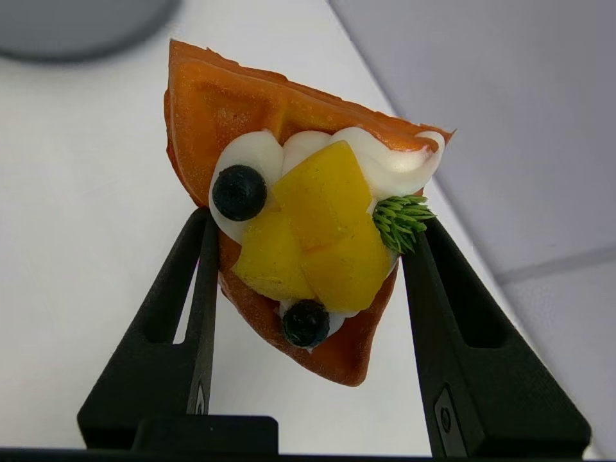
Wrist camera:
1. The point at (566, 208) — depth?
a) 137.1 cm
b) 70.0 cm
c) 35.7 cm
c
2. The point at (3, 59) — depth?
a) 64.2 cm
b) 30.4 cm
b
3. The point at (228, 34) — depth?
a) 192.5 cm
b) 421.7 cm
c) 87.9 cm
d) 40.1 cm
d
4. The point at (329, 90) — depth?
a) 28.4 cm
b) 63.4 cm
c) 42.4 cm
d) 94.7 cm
c
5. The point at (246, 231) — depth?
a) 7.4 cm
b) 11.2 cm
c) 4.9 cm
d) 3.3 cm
b
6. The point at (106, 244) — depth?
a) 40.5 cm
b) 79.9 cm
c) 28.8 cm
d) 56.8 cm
c
